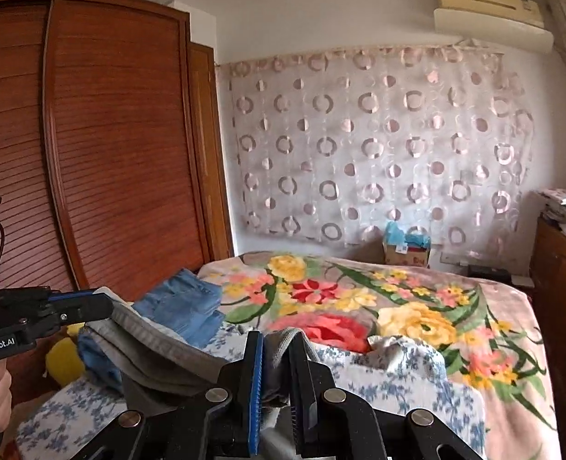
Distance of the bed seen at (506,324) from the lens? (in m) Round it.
0.81 m

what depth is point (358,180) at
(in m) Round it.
2.00 m

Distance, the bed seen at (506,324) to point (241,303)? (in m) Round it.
1.02 m

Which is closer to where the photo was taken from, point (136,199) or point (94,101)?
point (94,101)

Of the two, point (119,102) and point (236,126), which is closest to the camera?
point (119,102)

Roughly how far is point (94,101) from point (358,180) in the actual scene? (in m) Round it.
1.69 m

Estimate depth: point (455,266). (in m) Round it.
1.80 m

